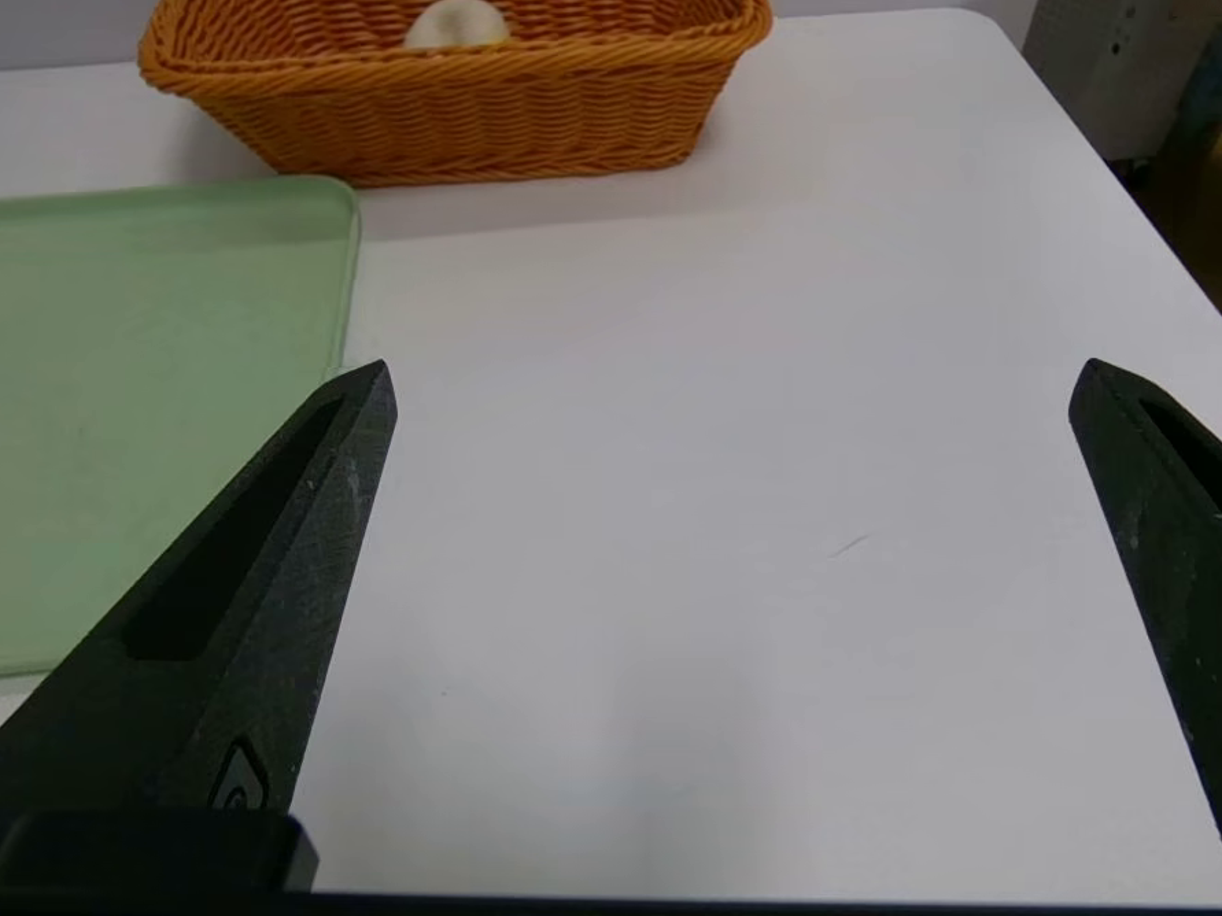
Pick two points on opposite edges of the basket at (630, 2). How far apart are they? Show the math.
True size ≈ 26.9 cm
Edge pixels: (140, 57), (737, 57)
Apparent size = 737 - 140 = 597 px
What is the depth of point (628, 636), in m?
0.309
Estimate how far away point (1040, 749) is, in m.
0.283
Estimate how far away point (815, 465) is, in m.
0.356
